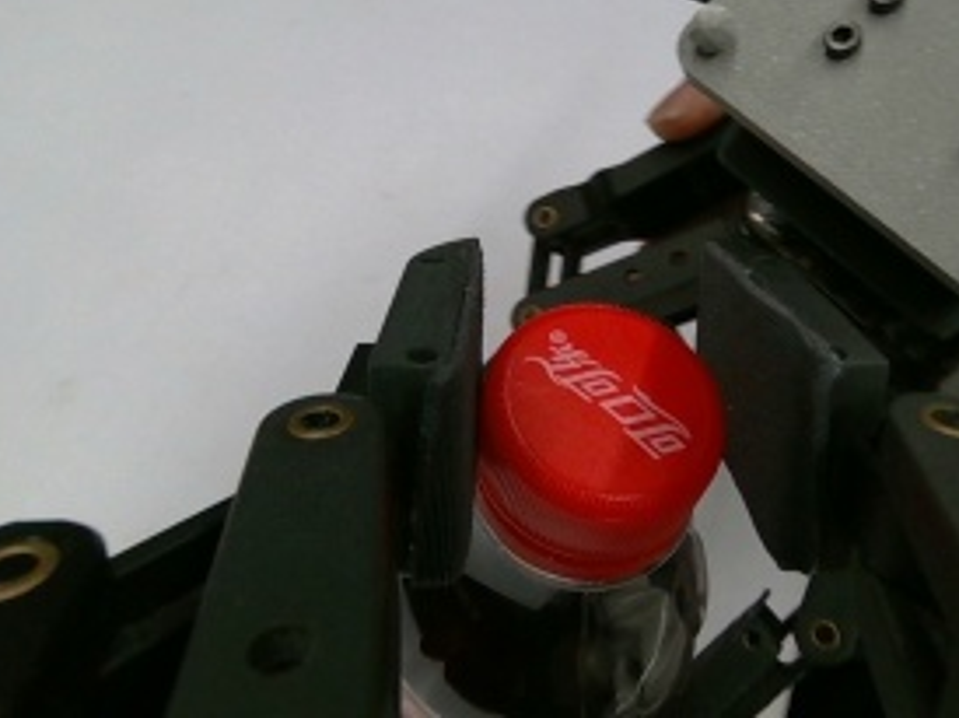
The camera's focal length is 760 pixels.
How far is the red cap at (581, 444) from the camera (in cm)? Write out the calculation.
Actual size: about 3.0 cm
Edge pixels: (481, 444), (722, 444)
Apparent size = 722 - 481 = 241 px
Distance from the camera = focal length * actual size / apparent size = 760 * 3.0 / 241 = 9.5 cm
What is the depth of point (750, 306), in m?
0.10
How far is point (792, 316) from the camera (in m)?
0.09
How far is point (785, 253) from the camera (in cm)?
14.7
